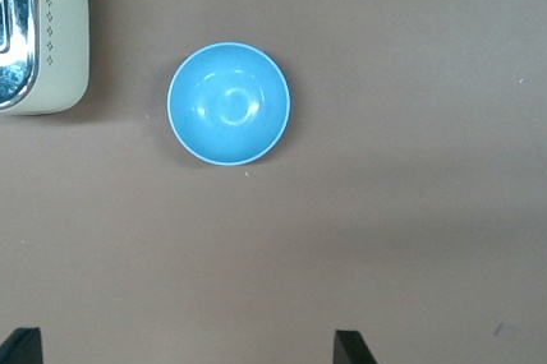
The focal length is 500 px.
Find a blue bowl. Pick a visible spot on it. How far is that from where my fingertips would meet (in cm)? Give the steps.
Where the fingertips would meet: pixel (187, 359), depth ≈ 16.4 cm
Blue bowl: pixel (228, 105), depth ≈ 57.8 cm
Forward = object depth - fingertip depth = 57.8 - 16.4 = 41.4 cm
Right of the fingertips ≈ 2.1 cm
Down from the fingertips ≈ -14.1 cm
Total distance = sqrt(forward^2 + right^2 + down^2) = sqrt(41.4^2 + 2.1^2 + (-14.1)^2) = 43.8 cm
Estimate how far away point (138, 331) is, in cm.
63.0
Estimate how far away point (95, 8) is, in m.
0.591
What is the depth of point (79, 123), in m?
0.607
